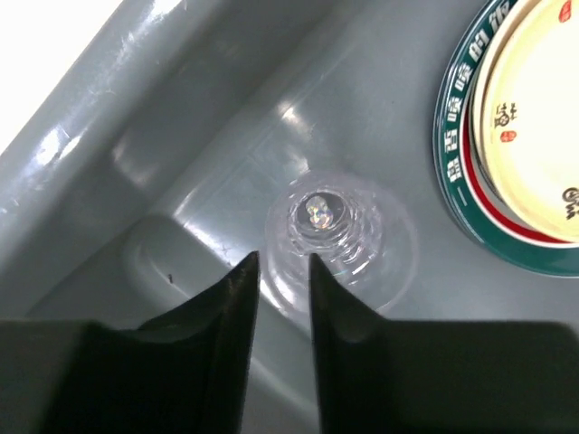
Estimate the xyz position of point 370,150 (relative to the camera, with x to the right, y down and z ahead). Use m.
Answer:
(0.049, -0.043, 0.238)

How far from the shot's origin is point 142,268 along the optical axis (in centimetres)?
25.7

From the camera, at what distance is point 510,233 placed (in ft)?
0.748

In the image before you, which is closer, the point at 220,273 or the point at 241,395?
the point at 241,395

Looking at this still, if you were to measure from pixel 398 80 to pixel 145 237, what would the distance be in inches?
7.96

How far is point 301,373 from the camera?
288mm

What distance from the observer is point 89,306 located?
8.00 inches

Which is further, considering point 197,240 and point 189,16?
point 197,240

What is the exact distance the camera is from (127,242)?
0.251 meters

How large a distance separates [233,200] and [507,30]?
187 mm

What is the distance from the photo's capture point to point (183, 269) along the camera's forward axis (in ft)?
0.849

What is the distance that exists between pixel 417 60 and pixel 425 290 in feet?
0.535

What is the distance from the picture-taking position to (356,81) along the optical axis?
0.225 metres

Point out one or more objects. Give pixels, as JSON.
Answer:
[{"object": "clear plastic cup", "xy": [339, 231]}]

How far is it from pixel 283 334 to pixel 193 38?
0.231 metres

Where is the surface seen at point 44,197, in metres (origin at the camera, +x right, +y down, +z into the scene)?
(-0.074, -0.005, 0.102)

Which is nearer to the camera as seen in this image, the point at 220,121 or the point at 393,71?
the point at 220,121

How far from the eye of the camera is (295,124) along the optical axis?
0.232 meters
